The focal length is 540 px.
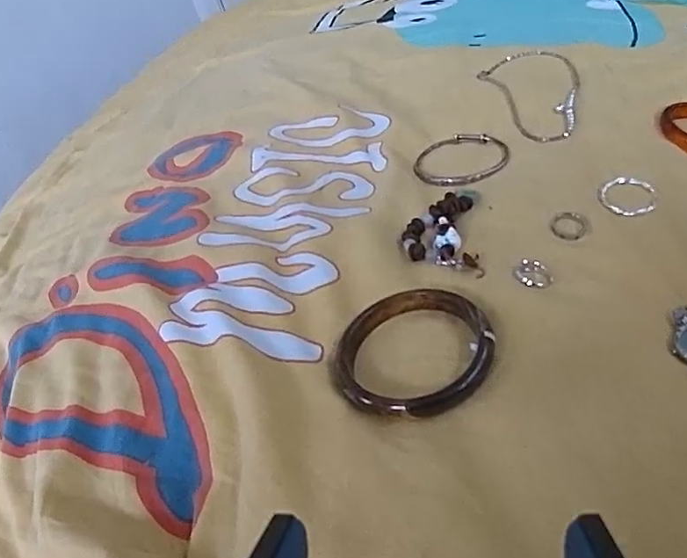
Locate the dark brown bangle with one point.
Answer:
(416, 365)

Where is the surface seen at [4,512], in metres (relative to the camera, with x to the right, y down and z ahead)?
(-0.216, 0.126, 0.262)

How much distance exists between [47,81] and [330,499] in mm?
1822

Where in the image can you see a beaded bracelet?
(441,231)

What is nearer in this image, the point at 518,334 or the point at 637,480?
the point at 637,480

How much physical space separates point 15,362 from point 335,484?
29.2 cm

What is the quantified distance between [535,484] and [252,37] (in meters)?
0.822

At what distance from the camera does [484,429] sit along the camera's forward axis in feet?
0.699

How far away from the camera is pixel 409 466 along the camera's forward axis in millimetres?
209

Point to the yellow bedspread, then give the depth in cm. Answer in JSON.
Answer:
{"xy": [445, 495], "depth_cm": 19.5}

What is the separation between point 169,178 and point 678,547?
19.10 inches

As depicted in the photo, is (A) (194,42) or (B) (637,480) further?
(A) (194,42)

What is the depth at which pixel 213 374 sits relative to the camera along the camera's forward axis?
273 mm

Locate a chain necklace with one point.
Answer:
[538, 95]

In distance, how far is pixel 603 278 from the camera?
0.856 ft

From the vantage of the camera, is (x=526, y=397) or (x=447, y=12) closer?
(x=526, y=397)

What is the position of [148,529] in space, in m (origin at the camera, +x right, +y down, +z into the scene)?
(-0.096, 0.111, 0.222)

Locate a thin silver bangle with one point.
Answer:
[463, 161]

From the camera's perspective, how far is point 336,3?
85.8 cm

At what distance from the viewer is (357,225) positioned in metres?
0.344

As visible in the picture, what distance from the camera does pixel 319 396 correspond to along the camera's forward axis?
9.81 inches

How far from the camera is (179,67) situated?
33.25 inches
